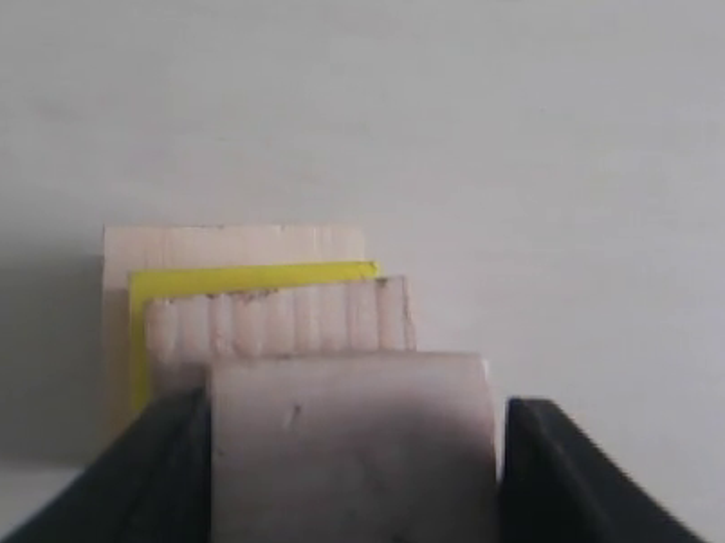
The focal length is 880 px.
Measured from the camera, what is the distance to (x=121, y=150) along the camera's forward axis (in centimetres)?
34.6

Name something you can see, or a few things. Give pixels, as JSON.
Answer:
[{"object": "top cube", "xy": [356, 525]}]

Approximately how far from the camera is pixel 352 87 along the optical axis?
14.57 inches

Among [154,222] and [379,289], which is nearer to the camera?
[379,289]

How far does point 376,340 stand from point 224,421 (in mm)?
62

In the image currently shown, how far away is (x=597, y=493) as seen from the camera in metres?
0.087

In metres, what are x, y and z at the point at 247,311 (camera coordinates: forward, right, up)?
(0.163, -0.021, -0.007)

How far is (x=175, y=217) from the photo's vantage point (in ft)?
1.142

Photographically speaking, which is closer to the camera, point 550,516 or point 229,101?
point 550,516

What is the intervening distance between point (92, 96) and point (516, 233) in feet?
0.600

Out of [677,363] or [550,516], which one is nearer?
[550,516]

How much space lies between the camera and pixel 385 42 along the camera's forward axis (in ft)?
1.232

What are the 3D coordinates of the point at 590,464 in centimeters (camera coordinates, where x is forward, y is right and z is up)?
(9.3, 2.3, -2.0)

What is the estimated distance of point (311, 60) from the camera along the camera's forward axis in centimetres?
36.7

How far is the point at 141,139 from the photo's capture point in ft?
1.142

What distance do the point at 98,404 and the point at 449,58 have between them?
0.202 metres

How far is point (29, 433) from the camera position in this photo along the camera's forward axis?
32.9cm

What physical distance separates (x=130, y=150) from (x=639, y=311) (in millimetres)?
225
